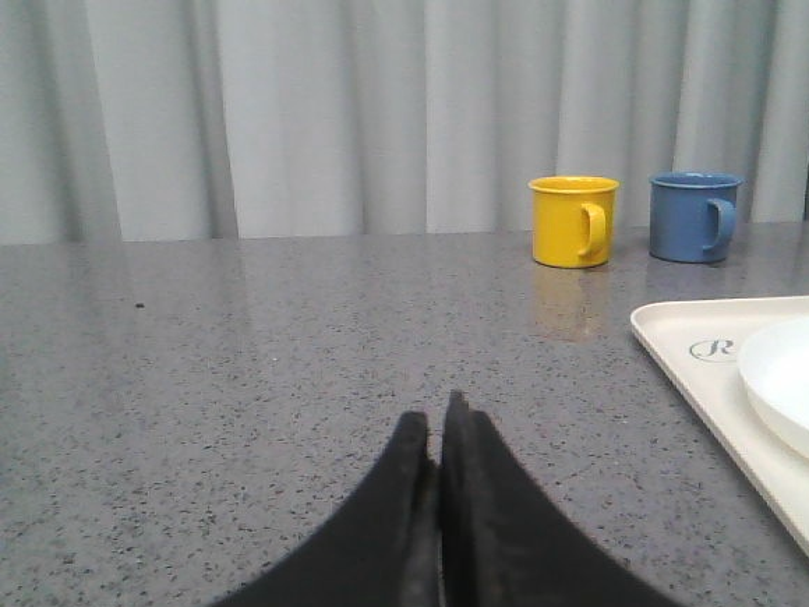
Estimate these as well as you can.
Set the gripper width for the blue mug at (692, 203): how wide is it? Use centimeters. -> Probably around 7.2 cm.
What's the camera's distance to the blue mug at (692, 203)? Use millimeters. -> About 561 mm.
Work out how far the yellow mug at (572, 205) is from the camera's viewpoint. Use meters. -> Looks like 0.552 m.
